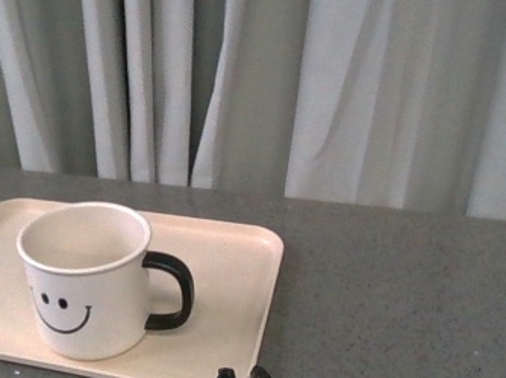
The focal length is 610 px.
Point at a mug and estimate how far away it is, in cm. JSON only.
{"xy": [81, 285], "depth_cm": 39.8}
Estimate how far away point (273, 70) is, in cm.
60.6
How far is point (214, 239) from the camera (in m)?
0.598
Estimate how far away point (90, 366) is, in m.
0.443
